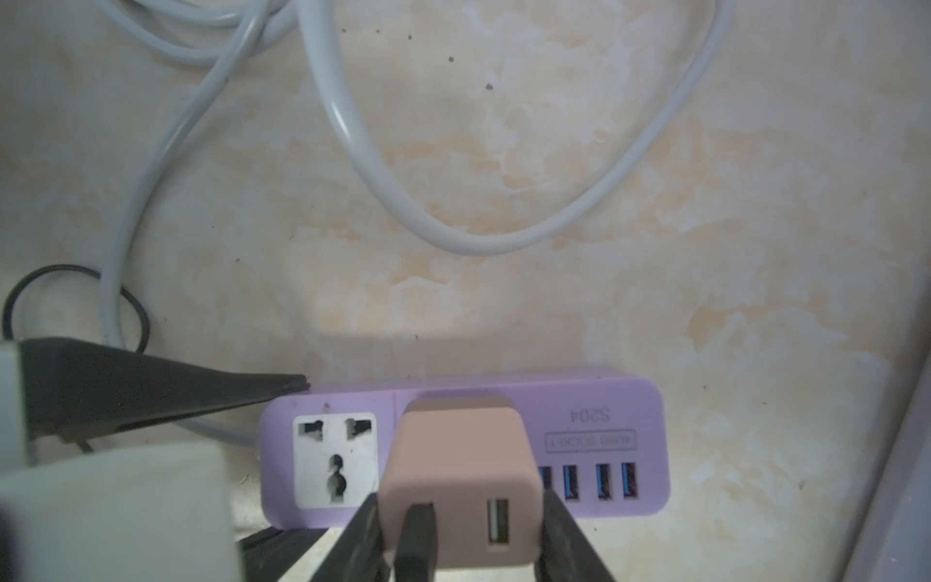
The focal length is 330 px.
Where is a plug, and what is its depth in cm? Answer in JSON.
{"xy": [460, 465], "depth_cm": 8.1}
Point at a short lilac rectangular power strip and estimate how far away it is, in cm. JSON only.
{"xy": [593, 417], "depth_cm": 12.0}
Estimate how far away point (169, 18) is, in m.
0.16
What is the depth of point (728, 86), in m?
0.15
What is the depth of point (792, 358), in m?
0.15
